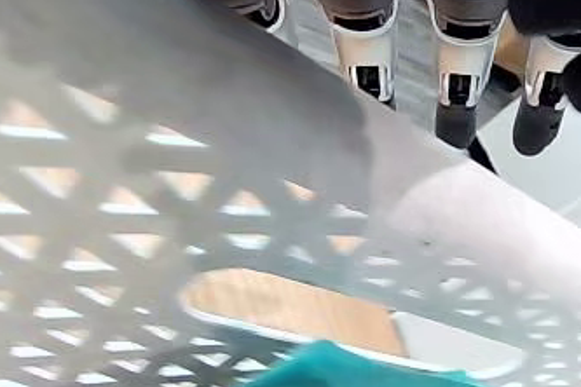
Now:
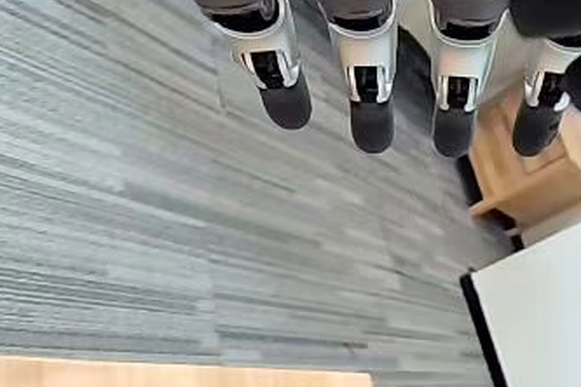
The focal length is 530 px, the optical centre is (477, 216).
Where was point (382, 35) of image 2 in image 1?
on the gripper
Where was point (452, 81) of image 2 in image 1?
on the gripper
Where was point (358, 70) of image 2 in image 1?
on the gripper
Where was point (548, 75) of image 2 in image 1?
on the gripper
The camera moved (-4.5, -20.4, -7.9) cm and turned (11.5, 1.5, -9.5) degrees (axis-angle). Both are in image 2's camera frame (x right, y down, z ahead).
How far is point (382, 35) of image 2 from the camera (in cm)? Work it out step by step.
In image 1: it moves with the camera, so can't triangulate
Depth by eye: about 15.9 cm
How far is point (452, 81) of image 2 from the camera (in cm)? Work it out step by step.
In image 1: it moves with the camera, so can't triangulate
Depth by eye: about 16.9 cm
